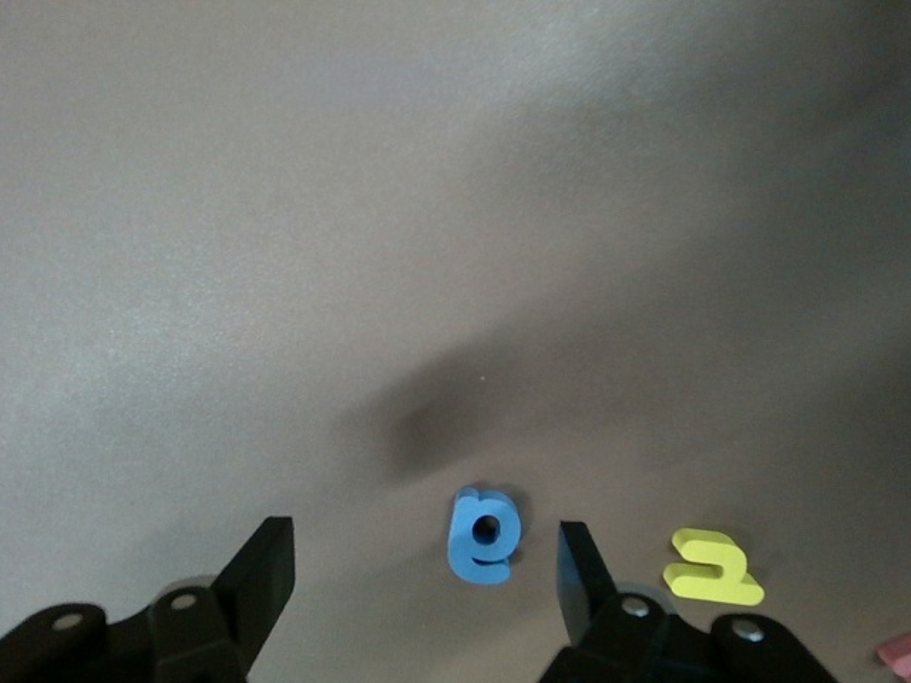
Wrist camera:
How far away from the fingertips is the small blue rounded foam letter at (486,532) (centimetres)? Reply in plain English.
Measured from the fingertips, the small blue rounded foam letter at (486,532) is 3.7 cm away.

